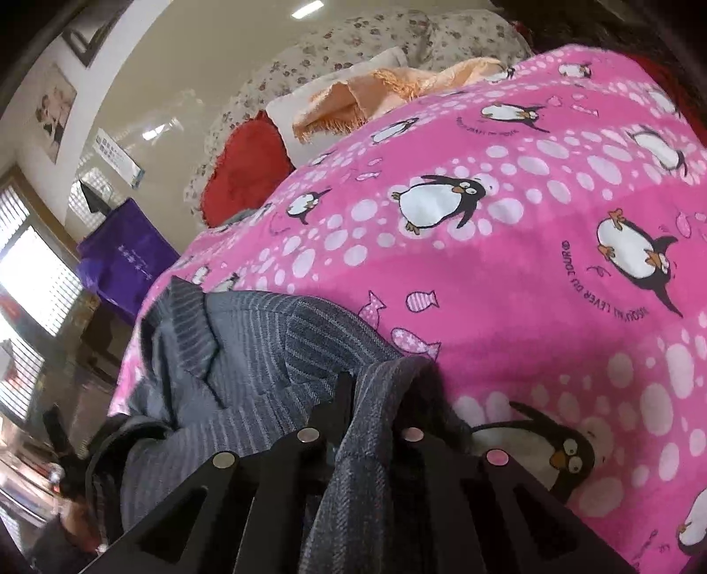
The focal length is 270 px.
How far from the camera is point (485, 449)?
0.268 feet

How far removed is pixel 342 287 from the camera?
0.148m

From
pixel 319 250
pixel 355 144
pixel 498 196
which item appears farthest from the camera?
pixel 355 144

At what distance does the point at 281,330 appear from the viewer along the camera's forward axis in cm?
14.5

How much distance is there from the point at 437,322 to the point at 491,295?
2.6 cm

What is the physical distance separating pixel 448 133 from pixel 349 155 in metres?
0.107

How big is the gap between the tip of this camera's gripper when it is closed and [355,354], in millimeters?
18

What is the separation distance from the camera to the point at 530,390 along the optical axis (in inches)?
3.26

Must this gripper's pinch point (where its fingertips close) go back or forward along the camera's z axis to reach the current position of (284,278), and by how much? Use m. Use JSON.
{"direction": "forward", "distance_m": 0.053}

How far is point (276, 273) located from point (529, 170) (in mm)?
181

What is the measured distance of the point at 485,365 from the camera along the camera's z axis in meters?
0.095

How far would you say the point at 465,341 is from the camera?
104 mm

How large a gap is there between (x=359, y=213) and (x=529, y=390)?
14.3cm

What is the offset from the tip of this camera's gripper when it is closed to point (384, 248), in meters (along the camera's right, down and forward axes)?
(0.014, -0.070, 0.015)

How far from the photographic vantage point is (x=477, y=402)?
92mm

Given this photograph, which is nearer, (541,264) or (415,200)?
(541,264)

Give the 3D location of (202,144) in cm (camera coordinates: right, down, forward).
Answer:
(-60.7, -66.3, 80.8)

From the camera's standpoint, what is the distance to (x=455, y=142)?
0.516ft

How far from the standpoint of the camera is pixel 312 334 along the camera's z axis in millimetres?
135

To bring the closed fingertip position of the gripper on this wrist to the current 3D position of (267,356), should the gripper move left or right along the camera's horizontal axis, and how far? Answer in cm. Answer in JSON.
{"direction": "left", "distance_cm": 5.1}

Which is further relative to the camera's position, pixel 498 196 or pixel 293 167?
pixel 293 167

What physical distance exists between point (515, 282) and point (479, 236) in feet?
0.099

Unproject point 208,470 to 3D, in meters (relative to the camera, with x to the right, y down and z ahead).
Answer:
(-0.041, 0.045, 0.059)

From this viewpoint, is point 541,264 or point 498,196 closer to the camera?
point 541,264

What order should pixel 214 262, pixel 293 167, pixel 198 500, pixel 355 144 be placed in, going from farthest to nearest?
pixel 293 167
pixel 214 262
pixel 355 144
pixel 198 500

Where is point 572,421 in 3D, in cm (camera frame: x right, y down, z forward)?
(7.8, 4.0, 6.9)
